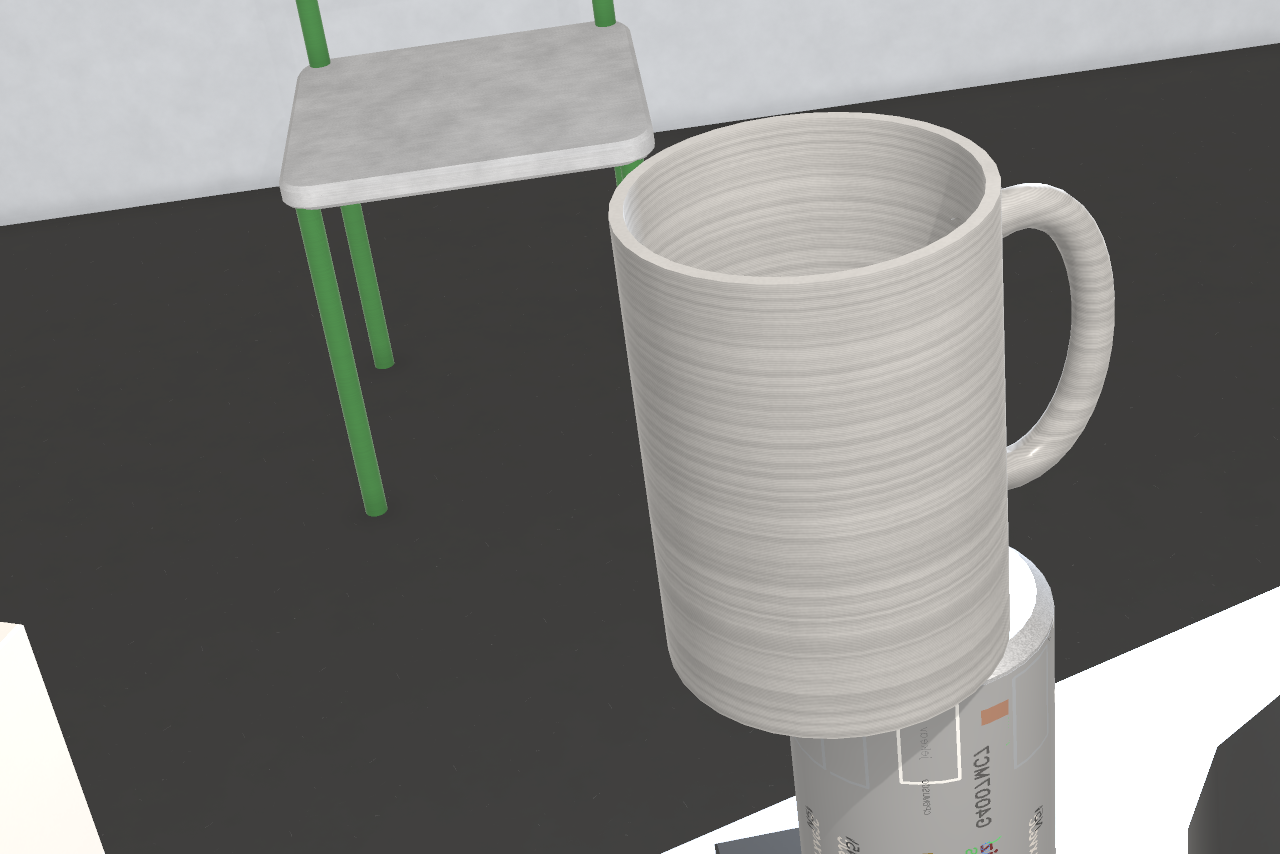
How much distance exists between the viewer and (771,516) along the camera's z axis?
1.307 feet

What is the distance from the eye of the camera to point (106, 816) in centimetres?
204.7

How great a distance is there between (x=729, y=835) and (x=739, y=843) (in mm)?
140

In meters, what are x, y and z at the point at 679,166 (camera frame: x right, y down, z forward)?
(0.009, -0.057, 0.429)

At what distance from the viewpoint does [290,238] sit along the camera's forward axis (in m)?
3.208

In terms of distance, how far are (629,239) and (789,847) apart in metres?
0.290

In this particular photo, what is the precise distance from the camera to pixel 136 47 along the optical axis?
324.6cm

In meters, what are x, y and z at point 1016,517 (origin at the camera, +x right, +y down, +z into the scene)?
(0.446, 0.107, 2.310)

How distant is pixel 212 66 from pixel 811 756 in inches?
117.39

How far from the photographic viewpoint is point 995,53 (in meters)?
3.381

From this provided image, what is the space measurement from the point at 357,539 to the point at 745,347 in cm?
209.5

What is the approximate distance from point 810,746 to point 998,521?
8.3cm

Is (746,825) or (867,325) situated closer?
(867,325)

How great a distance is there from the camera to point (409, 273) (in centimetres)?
304.8

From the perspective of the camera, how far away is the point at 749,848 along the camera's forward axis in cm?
62.2

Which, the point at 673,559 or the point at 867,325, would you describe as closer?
the point at 867,325

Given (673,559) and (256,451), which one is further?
(256,451)

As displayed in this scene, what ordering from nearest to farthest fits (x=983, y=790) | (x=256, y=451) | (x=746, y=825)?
(x=983, y=790) → (x=746, y=825) → (x=256, y=451)

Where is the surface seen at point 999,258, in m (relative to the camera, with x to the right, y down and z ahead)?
(0.073, -0.034, 0.396)

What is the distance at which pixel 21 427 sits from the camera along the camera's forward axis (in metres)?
2.775

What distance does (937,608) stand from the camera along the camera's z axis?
0.415 m

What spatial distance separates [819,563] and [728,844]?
0.809 ft

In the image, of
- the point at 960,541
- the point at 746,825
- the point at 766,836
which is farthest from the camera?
the point at 746,825
